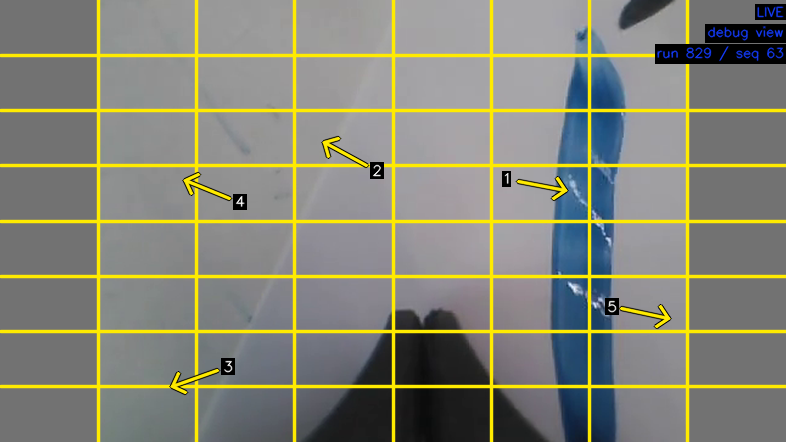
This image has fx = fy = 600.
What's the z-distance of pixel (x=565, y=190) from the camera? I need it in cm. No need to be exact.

16

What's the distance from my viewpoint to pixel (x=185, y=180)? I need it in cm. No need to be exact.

12

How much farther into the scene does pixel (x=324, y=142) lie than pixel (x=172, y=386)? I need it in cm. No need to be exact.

3

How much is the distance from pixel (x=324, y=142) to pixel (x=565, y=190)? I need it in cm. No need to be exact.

7

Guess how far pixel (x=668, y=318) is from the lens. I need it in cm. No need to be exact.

16

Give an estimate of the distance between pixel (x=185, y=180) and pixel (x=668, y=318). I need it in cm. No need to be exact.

13

